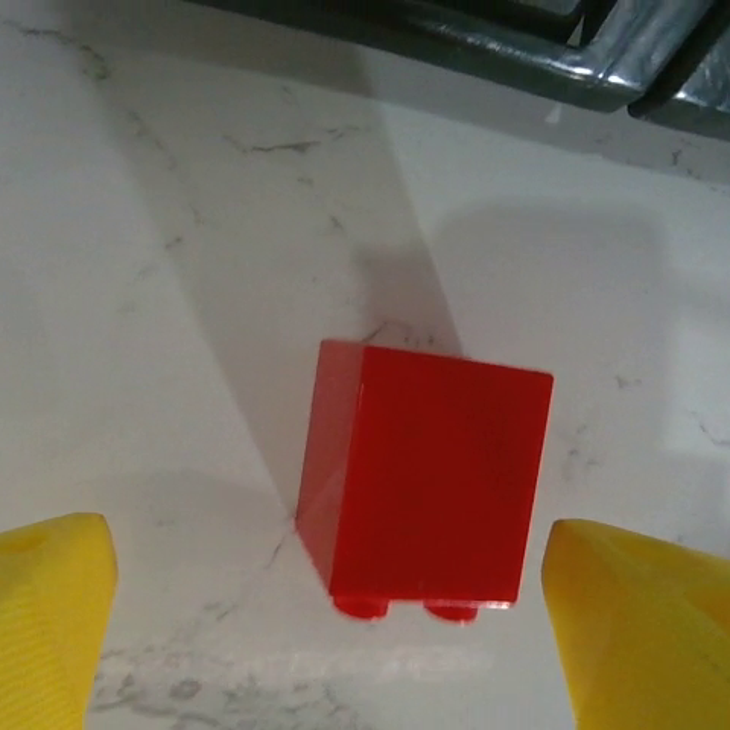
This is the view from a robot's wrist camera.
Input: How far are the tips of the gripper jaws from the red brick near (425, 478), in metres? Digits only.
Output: 0.019
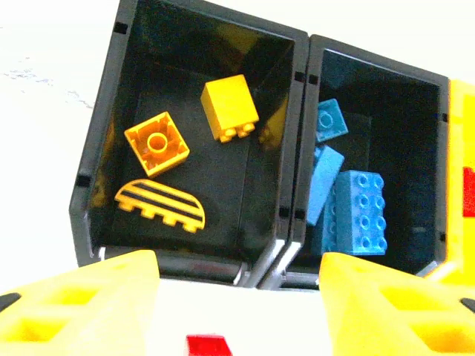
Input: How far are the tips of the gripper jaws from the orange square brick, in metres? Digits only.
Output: 0.133
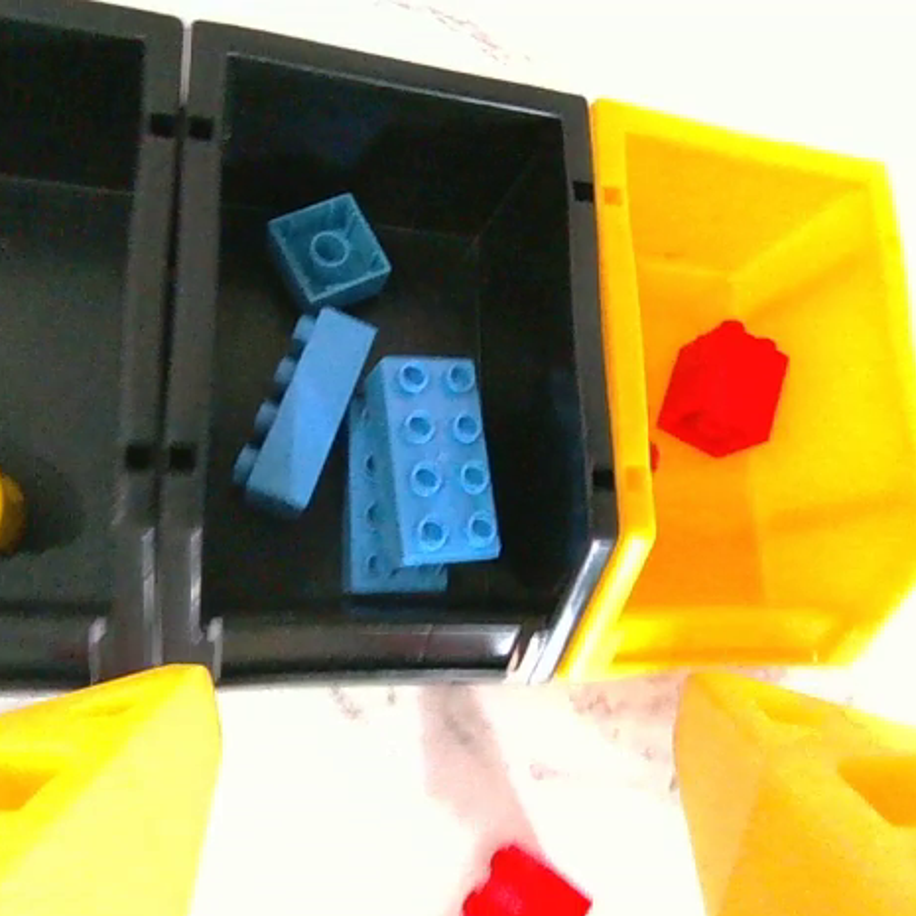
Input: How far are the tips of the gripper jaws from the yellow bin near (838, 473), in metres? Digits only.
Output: 0.236
